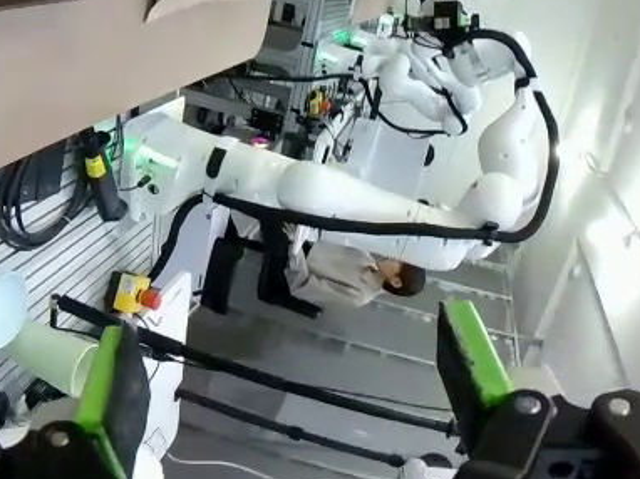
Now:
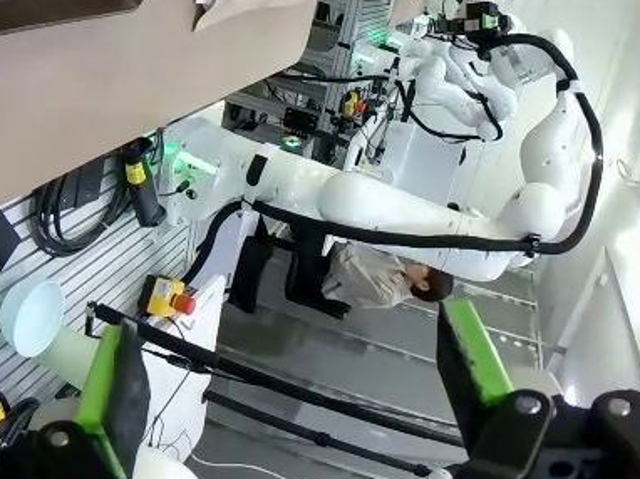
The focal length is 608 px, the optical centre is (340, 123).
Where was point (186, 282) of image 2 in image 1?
[152, 278]
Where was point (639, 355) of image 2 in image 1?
[614, 345]
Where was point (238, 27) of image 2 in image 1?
[191, 19]
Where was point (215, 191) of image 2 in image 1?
[176, 185]
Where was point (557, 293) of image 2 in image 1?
[531, 287]
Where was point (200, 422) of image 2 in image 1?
[174, 421]
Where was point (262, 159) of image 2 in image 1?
[221, 152]
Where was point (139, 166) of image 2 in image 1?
[99, 160]
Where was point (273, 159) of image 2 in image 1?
[233, 152]
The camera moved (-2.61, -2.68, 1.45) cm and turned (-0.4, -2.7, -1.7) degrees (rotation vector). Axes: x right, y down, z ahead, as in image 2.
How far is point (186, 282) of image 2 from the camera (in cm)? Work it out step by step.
Match in image 1: (152, 278)
Lens distortion: too large to triangulate
Depth ≈ 124.0 cm
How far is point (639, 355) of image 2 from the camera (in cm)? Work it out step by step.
Match in image 1: (614, 345)
Lens distortion: too large to triangulate
Depth ≈ 303.6 cm
